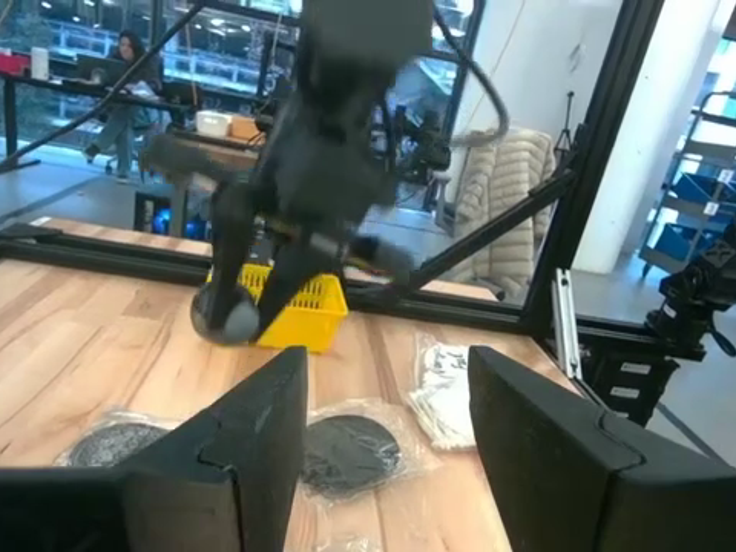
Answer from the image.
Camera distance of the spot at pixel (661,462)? 6.1 centimeters
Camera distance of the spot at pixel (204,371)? 47.1 centimeters
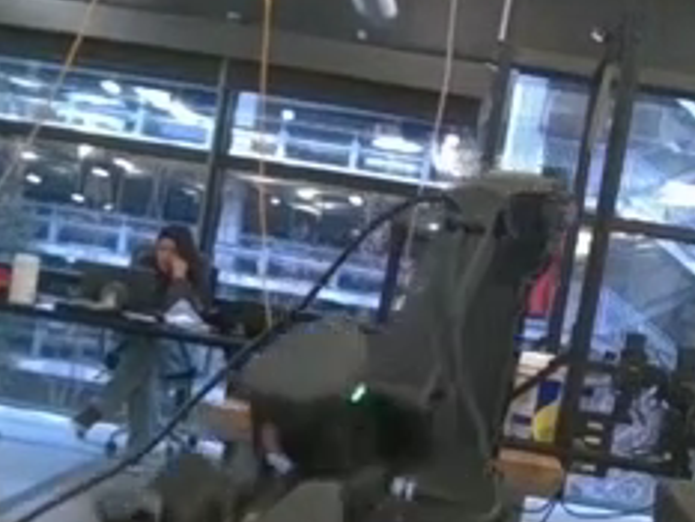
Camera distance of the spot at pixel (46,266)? 449.2 centimeters
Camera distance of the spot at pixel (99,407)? 450.8 centimeters
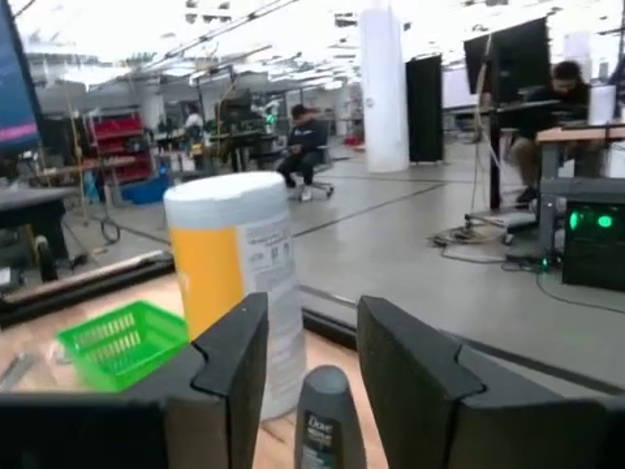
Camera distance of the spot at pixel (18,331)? 60.0 centimeters
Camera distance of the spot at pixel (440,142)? 626.0 centimeters
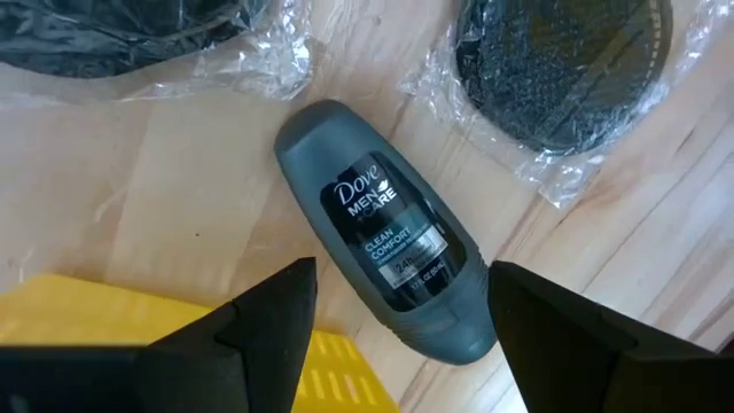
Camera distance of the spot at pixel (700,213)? 20.8 centimeters
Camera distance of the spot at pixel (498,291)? 9.7 centimeters
